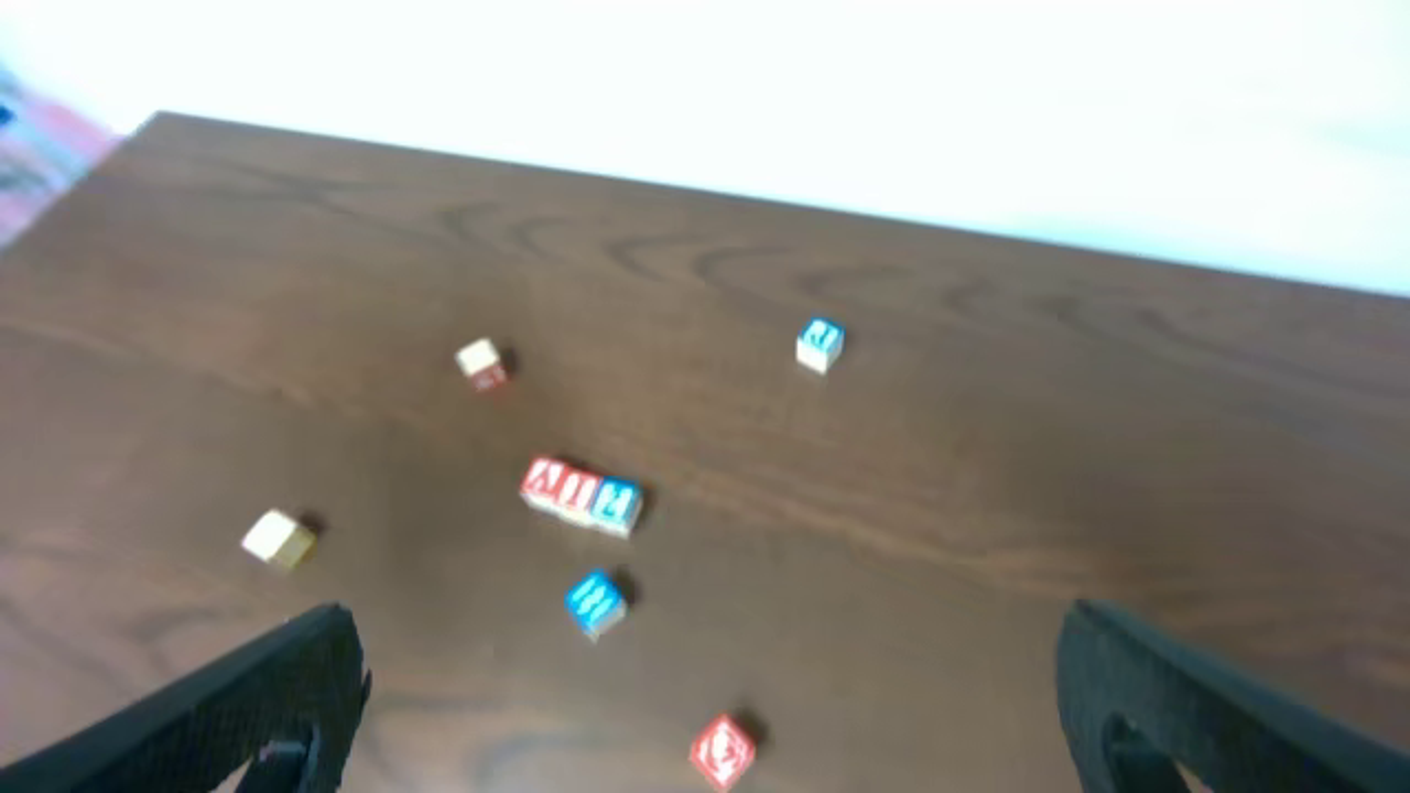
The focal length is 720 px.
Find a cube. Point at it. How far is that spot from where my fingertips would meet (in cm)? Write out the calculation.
Where the fingertips would meet: at (697, 656), depth ≈ 9.5 cm
Cube: at (620, 494), depth ≈ 55.2 cm
Ahead = object depth − fingertip depth = 55.2 − 9.5 = 45.7 cm
Right of the fingertips ≈ -6.0 cm
Down from the fingertips ≈ 4.3 cm
Straight-line distance = √(ahead² + right² + down²) = √(45.7² + (-6.0)² + 4.3²) = 46.3 cm
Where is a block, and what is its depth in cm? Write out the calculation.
Position in the image: (276, 540)
Opposite edges: (255, 525), (303, 556)
Size in pixels = √((303 − 255)² + (556 − 525)²) = 57 px
Physical size ≈ 4.4 cm
Distance = focal length × physical size ÷ size in pixels = 720 × 4.4 ÷ 57 = 55.6 cm
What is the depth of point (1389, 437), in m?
0.549
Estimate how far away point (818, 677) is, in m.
0.496
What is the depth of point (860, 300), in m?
0.671
